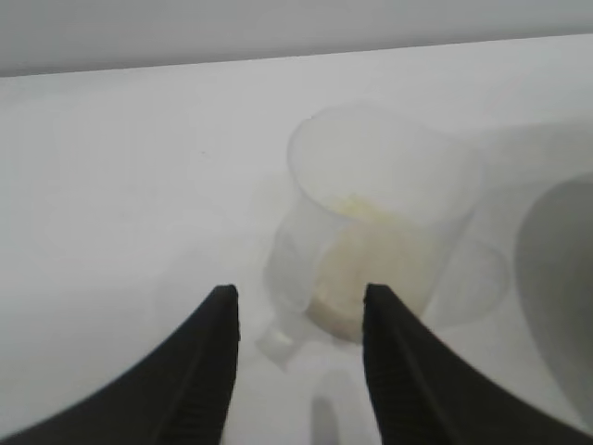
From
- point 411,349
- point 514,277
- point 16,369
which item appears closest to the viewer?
point 411,349

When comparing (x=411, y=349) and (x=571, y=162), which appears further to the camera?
(x=571, y=162)

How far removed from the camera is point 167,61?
379mm

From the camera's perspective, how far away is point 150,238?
0.239 meters

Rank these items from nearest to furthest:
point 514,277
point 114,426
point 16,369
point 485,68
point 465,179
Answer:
point 114,426 → point 16,369 → point 514,277 → point 465,179 → point 485,68

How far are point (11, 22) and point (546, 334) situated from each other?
38.0 centimetres

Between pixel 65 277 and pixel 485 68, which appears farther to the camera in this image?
pixel 485 68

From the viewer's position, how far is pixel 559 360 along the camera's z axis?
20.0 centimetres

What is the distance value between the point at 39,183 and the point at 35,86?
0.361 feet

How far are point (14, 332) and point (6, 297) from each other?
0.068 ft

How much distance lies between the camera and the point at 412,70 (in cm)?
37.4

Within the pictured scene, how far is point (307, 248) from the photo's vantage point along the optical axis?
0.781 ft

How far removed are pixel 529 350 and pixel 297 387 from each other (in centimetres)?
9.9

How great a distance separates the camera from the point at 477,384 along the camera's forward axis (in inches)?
3.06

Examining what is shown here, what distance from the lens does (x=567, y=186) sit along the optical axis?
280 millimetres

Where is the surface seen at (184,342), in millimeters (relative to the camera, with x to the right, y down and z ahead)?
(-22, 25, 90)

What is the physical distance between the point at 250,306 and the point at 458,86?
24.3 centimetres

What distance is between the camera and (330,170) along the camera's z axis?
0.284 meters

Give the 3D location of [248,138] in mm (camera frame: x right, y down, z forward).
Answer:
(-34, -45, 303)

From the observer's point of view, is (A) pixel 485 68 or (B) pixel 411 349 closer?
(B) pixel 411 349

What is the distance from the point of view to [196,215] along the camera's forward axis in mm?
252

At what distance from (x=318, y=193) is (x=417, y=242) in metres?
0.061

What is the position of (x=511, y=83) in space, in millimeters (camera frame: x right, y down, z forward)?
(158, -95, 365)
